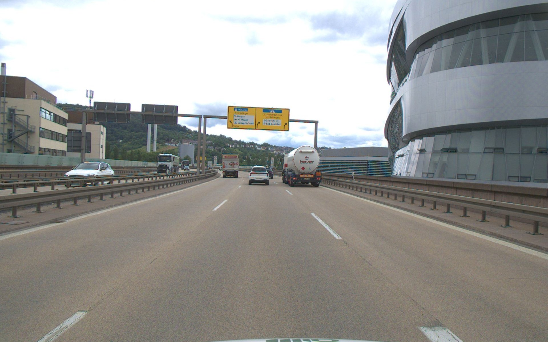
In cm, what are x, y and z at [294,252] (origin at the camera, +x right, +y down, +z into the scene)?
(30, 151, 864)

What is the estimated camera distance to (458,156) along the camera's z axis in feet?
216

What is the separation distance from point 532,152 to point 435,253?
59.8 m

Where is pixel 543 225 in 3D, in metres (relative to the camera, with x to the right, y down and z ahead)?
(7.06, 1.46, 12.25)

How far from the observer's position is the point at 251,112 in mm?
59571

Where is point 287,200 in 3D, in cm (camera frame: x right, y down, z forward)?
(44, 152, 2295)

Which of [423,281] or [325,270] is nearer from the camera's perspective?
[423,281]

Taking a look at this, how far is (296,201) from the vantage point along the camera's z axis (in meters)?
21.8

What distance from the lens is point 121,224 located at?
40.7 ft

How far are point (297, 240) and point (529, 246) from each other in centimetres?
474

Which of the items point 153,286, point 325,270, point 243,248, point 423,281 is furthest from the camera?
point 243,248

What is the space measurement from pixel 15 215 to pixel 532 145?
62889mm

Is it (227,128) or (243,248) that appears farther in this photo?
(227,128)

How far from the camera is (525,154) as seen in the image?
60641 mm

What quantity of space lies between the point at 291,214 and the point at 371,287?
9.59 metres

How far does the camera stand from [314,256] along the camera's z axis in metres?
8.17

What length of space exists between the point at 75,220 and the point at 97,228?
2.27 m

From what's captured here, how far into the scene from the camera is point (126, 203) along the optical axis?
19085 mm

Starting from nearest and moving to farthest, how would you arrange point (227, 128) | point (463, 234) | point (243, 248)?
point (243, 248) → point (463, 234) → point (227, 128)

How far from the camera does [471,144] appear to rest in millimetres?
64525

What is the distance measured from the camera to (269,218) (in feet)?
47.2

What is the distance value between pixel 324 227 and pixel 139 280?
671 cm

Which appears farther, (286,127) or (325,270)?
(286,127)
